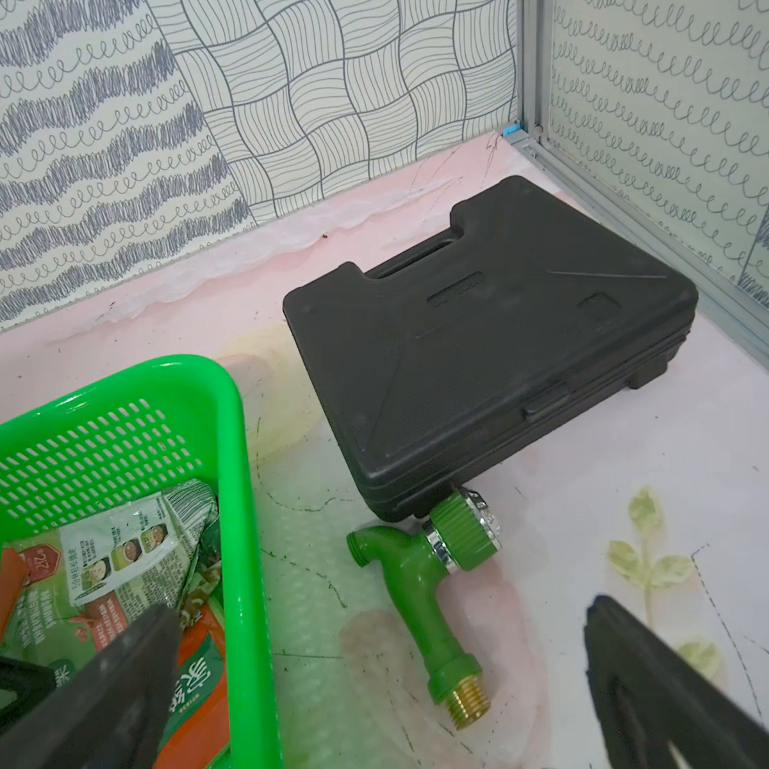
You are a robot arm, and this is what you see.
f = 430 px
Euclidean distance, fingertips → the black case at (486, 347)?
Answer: 7.6 inches
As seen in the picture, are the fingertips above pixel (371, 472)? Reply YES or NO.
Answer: NO
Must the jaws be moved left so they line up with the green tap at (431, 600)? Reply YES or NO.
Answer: NO
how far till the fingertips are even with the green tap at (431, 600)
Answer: 3.7 inches
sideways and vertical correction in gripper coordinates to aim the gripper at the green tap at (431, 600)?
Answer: right: 1.1 inches, down: 4.5 inches
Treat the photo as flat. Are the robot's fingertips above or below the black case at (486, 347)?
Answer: below
